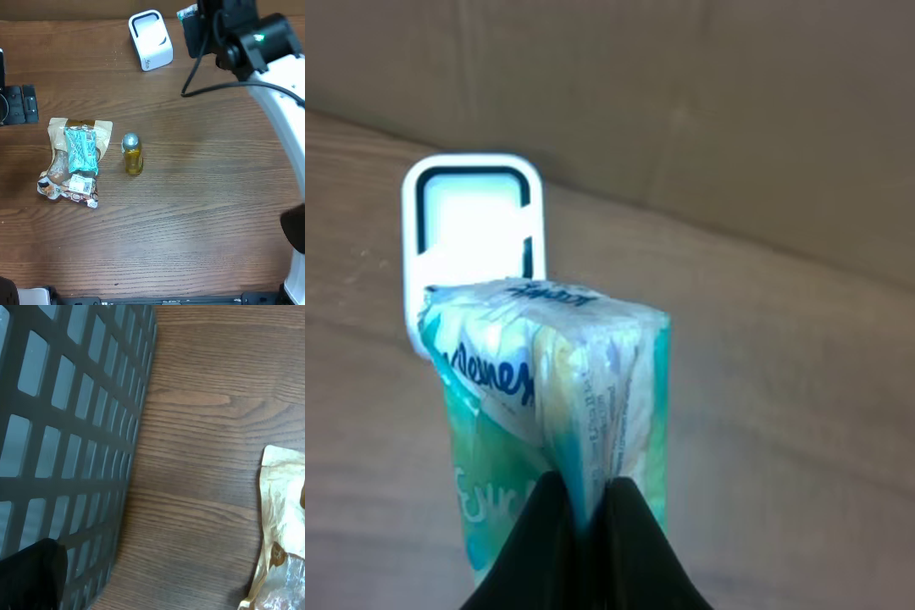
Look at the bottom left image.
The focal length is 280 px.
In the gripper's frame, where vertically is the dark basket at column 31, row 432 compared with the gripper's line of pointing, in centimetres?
up: 3.0 centimeters
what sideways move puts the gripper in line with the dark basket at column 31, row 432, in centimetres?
left: 7.0 centimeters
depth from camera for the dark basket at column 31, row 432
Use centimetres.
11.9 centimeters
